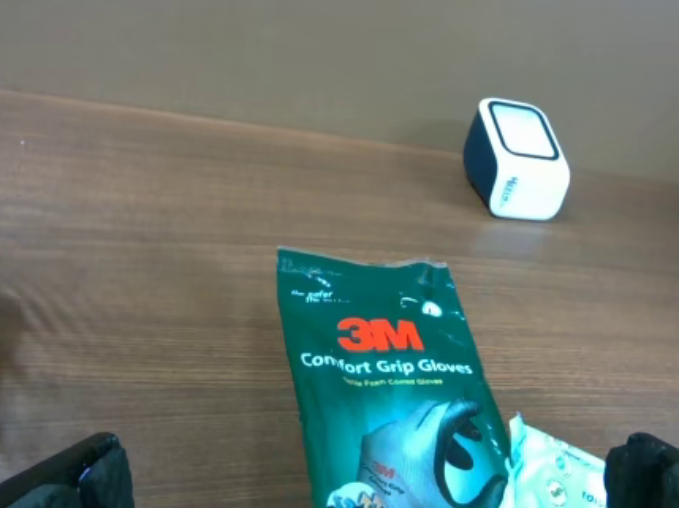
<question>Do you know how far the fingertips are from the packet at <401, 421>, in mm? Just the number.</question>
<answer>197</answer>
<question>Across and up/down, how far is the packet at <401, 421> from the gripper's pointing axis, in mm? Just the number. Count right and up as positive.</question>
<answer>[14, -125]</answer>
